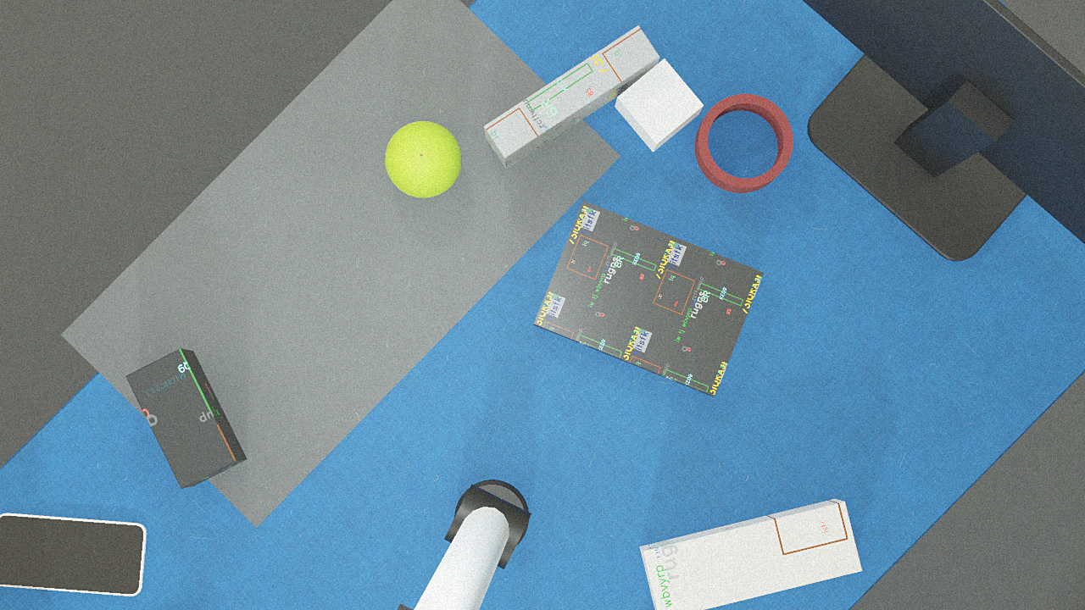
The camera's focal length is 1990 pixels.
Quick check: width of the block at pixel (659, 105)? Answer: Around 0.07 m, I'd say.
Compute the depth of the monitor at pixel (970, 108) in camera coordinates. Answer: Depth: 1.76 m.
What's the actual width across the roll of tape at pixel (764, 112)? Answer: I'd say 0.10 m.
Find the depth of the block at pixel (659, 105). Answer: It's about 1.98 m away.
